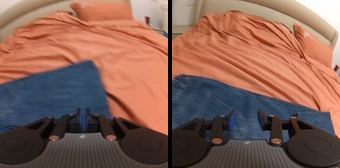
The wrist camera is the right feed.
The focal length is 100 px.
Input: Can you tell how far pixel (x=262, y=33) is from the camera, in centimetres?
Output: 76
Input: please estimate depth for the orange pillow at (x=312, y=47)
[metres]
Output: 0.96
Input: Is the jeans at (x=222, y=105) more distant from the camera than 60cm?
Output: no
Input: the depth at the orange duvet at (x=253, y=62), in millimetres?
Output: 508
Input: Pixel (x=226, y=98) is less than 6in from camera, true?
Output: no
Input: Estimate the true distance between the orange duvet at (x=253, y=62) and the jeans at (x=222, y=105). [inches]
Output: 12
